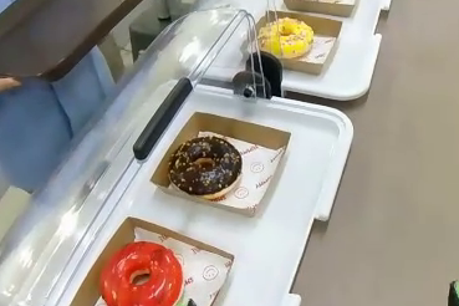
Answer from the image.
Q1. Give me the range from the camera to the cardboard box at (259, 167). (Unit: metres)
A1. 0.576 m

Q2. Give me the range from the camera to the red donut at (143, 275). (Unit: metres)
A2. 0.461 m

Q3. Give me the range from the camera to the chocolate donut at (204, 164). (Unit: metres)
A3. 0.548 m

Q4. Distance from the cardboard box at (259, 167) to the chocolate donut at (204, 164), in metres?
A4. 0.072 m

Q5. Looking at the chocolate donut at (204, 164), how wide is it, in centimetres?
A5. 8.8 cm

